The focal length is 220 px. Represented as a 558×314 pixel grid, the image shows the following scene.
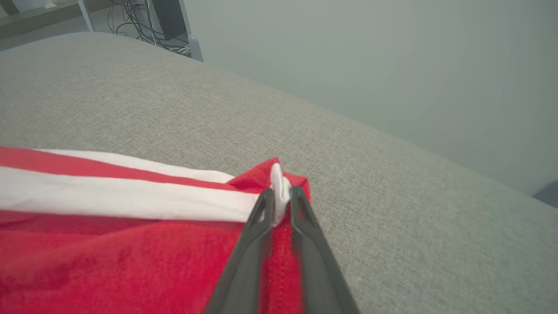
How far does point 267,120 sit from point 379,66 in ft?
1.061

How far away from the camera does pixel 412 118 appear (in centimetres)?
42.8

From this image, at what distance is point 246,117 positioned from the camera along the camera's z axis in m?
0.215

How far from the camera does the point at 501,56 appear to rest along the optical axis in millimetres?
295

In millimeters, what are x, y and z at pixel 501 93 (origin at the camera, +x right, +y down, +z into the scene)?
(353, -128, 321)

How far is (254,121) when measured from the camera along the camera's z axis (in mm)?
210

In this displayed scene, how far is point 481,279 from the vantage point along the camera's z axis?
4.34 inches

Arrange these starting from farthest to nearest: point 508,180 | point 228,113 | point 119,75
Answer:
point 508,180
point 119,75
point 228,113

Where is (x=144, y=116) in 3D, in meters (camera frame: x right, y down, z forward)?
(-0.137, -0.060, 0.217)

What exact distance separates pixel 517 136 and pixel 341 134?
1.217 ft

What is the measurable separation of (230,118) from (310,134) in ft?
0.266

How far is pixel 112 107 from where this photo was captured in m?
0.230

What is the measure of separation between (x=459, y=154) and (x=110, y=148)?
1.806 ft

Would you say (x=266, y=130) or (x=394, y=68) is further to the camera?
(x=394, y=68)

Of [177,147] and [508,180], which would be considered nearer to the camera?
[177,147]

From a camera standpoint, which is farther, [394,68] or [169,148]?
[394,68]

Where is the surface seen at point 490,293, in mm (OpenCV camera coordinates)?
(110, 62, 106)

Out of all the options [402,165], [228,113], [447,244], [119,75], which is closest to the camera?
[447,244]

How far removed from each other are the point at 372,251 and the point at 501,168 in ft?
1.467

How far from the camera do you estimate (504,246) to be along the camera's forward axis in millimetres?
123

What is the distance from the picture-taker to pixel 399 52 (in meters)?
0.375

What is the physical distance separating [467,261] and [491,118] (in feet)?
1.222

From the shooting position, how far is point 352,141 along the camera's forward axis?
0.621 feet
